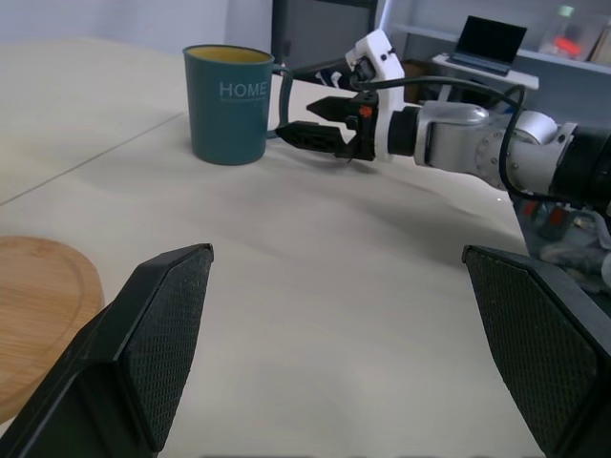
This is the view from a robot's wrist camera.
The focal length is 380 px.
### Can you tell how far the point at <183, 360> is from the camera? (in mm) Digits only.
80

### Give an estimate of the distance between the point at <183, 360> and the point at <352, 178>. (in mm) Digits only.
314

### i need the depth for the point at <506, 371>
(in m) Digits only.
0.082

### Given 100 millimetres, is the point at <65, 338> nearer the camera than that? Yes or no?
no

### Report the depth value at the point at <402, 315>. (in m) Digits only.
0.234

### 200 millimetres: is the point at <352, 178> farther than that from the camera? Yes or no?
yes

